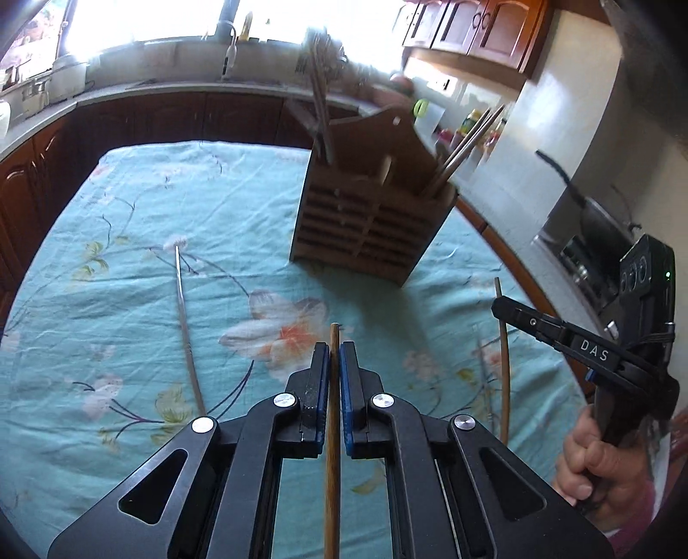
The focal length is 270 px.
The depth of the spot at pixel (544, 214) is 61.5 cm.
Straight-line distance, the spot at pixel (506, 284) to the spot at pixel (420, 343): 27.2 cm.
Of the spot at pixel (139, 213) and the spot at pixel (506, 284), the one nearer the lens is the spot at pixel (139, 213).
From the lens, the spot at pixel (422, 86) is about 135.2 cm away.
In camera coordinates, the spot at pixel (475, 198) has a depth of 54.9 cm.
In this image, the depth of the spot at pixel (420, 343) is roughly 26.2 cm.
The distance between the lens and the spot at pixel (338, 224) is 25.9 cm.
